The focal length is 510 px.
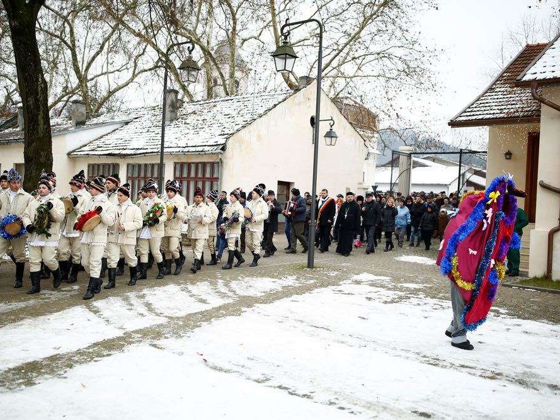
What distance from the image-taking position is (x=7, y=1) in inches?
451

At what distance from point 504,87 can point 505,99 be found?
2.70ft

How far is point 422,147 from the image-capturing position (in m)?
29.3

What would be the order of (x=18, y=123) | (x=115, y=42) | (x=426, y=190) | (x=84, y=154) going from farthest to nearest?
(x=426, y=190) → (x=18, y=123) → (x=84, y=154) → (x=115, y=42)

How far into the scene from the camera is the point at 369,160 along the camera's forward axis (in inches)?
1981

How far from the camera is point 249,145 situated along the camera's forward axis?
64.9 ft

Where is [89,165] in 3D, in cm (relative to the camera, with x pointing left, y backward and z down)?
(878, -2346, -206)

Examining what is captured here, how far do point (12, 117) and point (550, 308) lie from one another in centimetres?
3047

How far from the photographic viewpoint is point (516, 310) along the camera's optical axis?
791cm

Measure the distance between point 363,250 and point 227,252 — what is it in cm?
440

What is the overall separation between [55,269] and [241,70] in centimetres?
2514

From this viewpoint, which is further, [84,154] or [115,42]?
[84,154]

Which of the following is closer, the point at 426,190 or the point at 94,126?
the point at 94,126

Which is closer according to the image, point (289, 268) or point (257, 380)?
point (257, 380)

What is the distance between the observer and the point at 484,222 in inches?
228

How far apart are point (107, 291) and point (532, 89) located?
911 cm

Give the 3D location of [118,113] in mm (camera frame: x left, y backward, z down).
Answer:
(8900, -28084, -5318)

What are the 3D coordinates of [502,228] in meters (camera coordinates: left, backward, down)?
(-2.57, -5.95, 0.22)

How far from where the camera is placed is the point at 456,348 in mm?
5825

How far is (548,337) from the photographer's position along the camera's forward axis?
6.37 metres

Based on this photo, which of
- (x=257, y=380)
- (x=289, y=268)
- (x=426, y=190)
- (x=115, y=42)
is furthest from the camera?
(x=426, y=190)

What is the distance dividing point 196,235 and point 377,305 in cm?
426

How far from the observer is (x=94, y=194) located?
8080 mm
